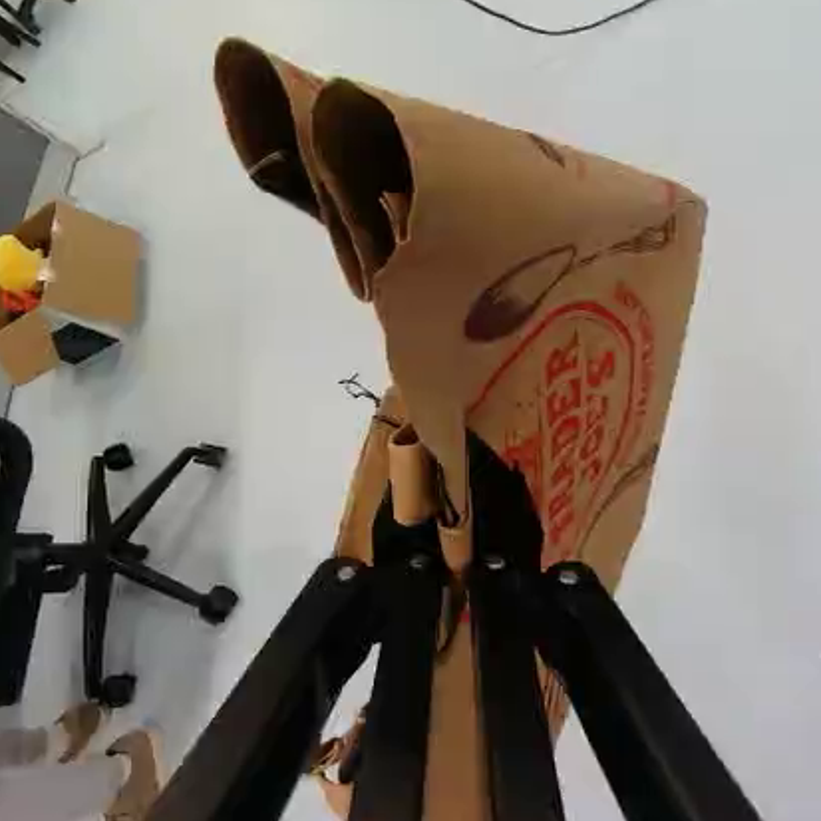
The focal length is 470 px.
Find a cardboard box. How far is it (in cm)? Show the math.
Pixel: (86, 313)
Endpoints: (44, 372), (91, 216)
Size in the image = √((91 − 44)² + (372 − 216)²) = 163 px
Real size ≈ 55.0 cm
Depth = focal length × real size ÷ size in the image = 470 × 55.0 ÷ 163 = 158.6 cm
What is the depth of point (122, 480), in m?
1.462
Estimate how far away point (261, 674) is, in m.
0.098
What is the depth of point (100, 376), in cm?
167.5
